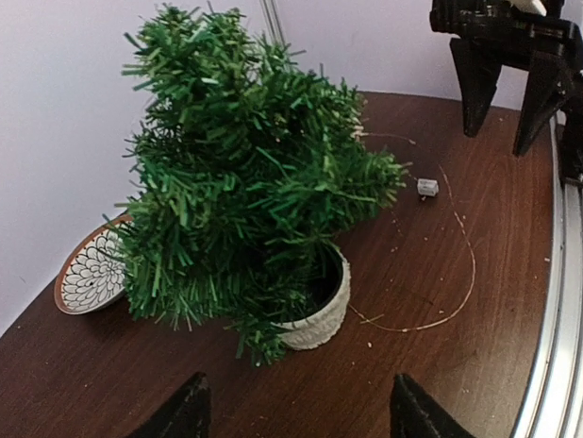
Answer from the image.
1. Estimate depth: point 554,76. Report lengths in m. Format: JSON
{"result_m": 0.140}
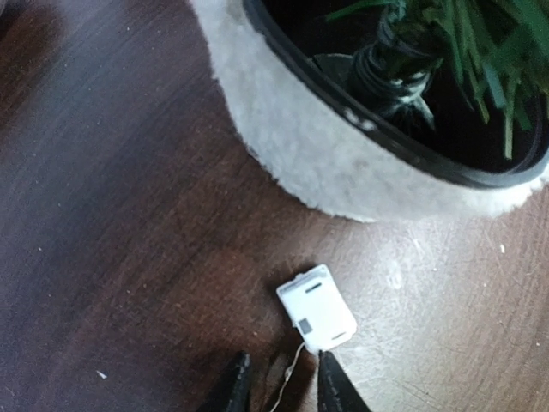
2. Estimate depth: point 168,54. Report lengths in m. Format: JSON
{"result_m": 0.113}
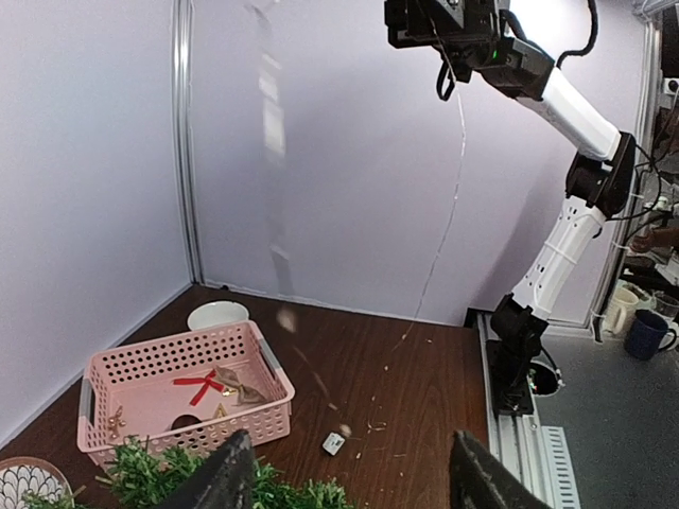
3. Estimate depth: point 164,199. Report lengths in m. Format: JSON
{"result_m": 0.773}
